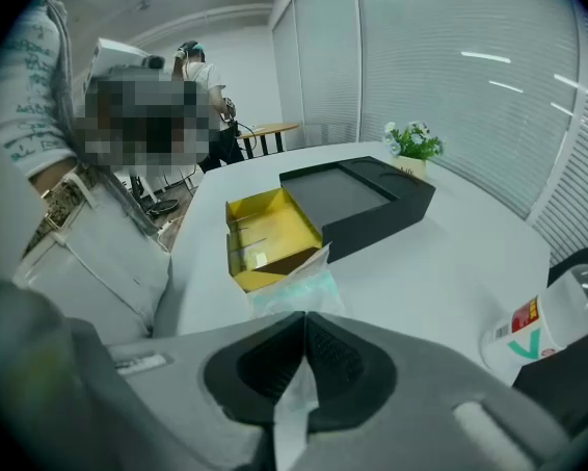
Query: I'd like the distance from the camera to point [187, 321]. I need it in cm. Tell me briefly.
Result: Along the camera's viewing axis, point [187, 321] is 19.5cm out.
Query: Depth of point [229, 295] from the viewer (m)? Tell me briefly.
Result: Relative to the camera, point [229, 295] sits at a depth of 0.222m.
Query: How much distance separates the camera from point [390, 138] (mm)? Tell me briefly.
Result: The camera is separated from point [390, 138] by 354mm.
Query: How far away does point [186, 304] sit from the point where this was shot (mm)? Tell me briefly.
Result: The camera is separated from point [186, 304] by 216mm.
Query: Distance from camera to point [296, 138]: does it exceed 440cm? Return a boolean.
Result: false
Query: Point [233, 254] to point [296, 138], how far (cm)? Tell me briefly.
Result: The 3D distance between point [233, 254] and point [296, 138] comes to 250.8cm.
